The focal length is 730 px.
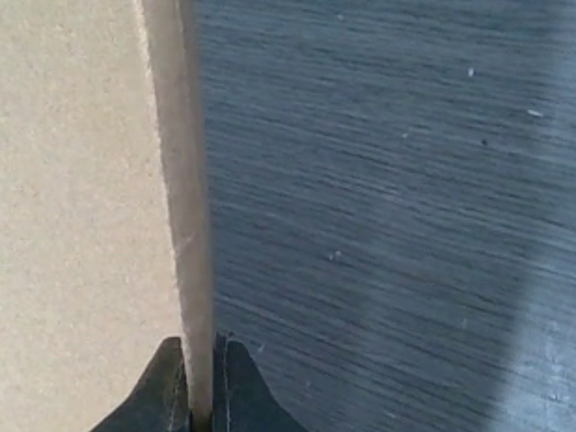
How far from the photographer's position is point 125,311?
16.3 centimetres

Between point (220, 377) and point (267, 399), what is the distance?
0.048ft

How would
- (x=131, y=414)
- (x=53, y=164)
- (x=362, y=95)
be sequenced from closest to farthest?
(x=131, y=414)
(x=53, y=164)
(x=362, y=95)

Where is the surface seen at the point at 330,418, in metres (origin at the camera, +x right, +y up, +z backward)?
(0.015, -0.072, -0.258)

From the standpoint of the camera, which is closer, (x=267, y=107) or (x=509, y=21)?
(x=509, y=21)

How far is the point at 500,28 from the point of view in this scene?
0.214 metres

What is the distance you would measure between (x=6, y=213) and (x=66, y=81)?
33mm

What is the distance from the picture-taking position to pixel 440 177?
22.8 cm

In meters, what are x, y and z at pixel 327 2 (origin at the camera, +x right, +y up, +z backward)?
(0.012, 0.067, -0.238)

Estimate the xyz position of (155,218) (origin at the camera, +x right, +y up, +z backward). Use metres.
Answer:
(-0.029, -0.001, -0.157)

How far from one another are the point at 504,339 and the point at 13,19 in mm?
163

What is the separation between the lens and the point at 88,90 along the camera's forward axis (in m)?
0.149

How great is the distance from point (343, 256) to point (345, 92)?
0.175 ft

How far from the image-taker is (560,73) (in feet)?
0.683

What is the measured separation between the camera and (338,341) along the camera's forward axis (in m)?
0.253

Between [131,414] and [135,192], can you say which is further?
[135,192]

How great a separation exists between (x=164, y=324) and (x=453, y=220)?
10.3 cm

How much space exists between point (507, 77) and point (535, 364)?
8.4 cm

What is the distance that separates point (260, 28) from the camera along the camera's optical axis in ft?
0.825

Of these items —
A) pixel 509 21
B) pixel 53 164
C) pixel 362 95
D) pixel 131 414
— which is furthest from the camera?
pixel 362 95

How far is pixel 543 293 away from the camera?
0.714ft

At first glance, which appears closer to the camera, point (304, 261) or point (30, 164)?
point (30, 164)

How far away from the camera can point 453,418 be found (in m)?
0.236
